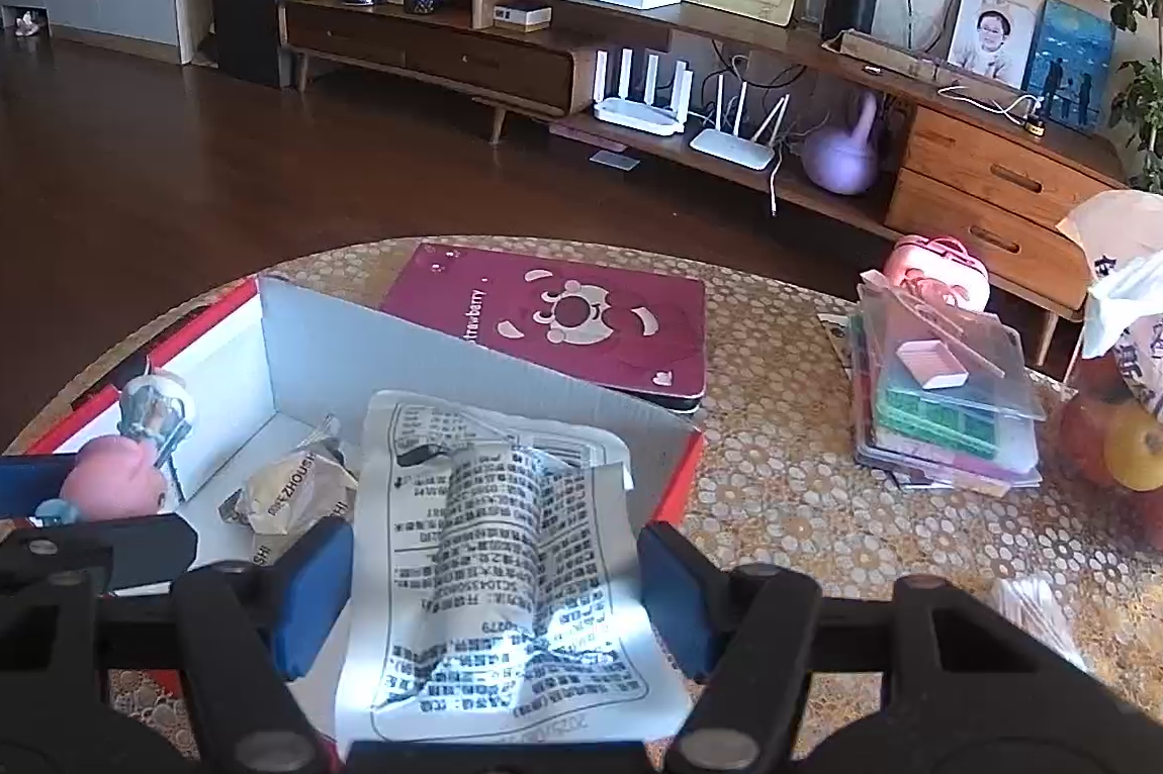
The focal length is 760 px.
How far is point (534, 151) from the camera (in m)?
2.126
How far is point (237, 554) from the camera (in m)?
0.408
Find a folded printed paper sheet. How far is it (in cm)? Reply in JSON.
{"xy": [507, 558], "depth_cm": 13.6}
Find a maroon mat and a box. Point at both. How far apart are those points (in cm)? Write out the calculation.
Maroon mat: pixel (567, 315), depth ≈ 58.2 cm
Box: pixel (234, 366), depth ≈ 44.7 cm
Difference in the image plane ≈ 22.0 cm
Depth difference = 58.2 − 44.7 = 13.5 cm
Straight-line distance = √(difference in the image plane² + depth difference²) = √(22.0² + 13.5²) = 25.8 cm
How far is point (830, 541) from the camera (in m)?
0.433
